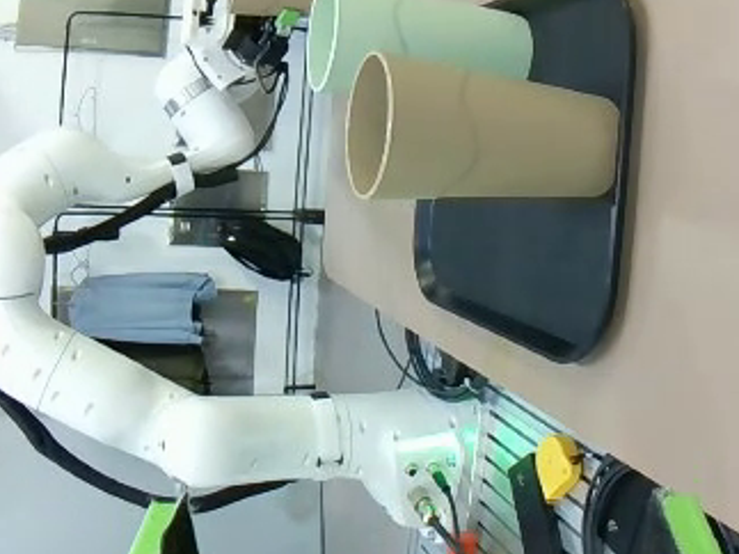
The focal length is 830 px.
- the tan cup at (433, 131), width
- 2.8 in
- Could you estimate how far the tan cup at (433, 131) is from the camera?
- 17.3 in
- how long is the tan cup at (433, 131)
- 6.6 in
